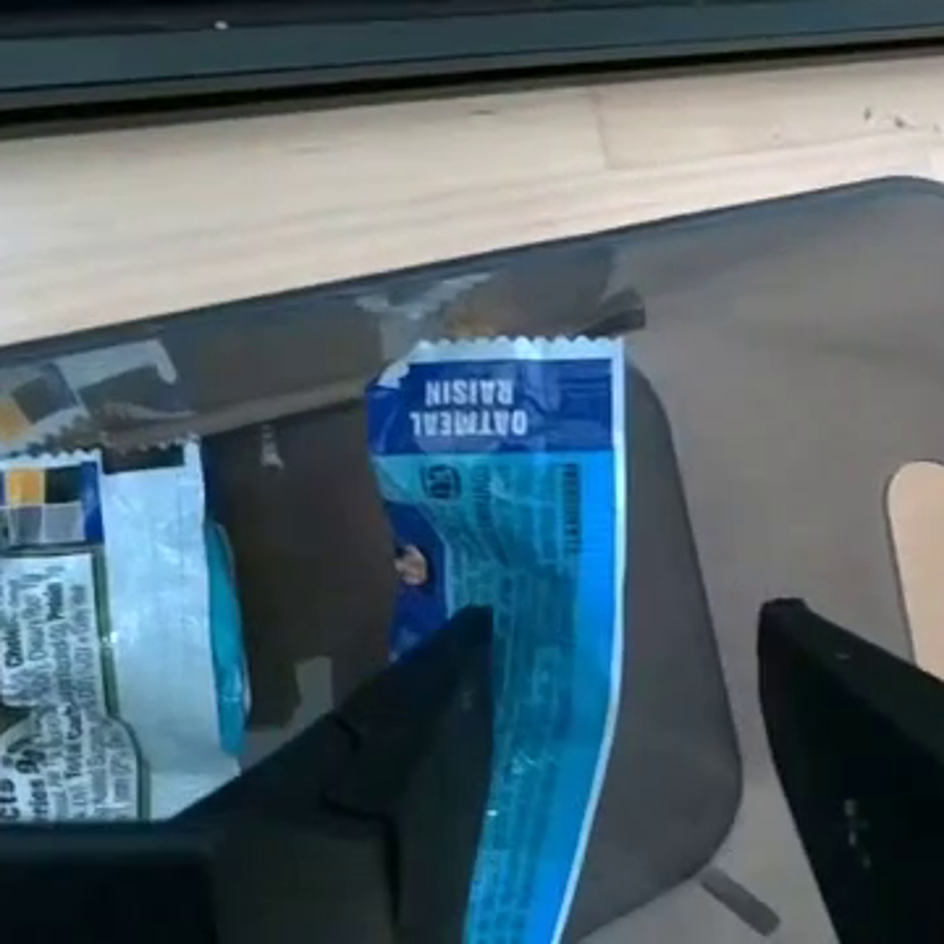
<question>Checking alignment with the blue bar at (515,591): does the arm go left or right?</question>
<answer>left</answer>
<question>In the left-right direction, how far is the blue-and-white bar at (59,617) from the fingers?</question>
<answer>7.6 cm to the left</answer>
